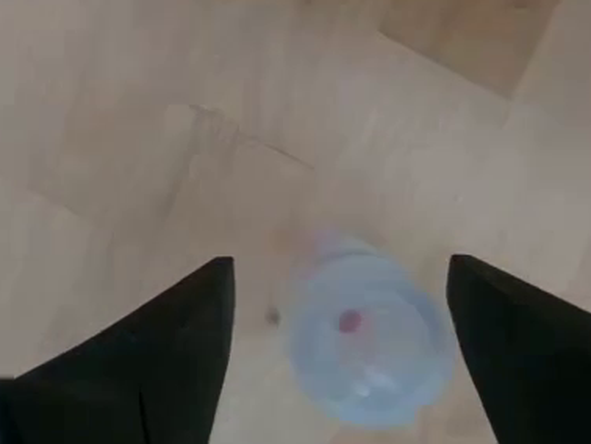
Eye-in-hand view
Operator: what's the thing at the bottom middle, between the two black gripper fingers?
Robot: it's a pale bluish, see-through round object with a small red spot on it, maybe a bottle or container.
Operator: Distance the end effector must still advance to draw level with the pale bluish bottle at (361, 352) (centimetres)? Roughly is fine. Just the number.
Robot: 3
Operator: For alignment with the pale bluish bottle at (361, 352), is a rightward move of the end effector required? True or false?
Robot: True.
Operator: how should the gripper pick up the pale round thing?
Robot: center the fingers on either side of it and close gently so it doesn't get squashed or tipped over.
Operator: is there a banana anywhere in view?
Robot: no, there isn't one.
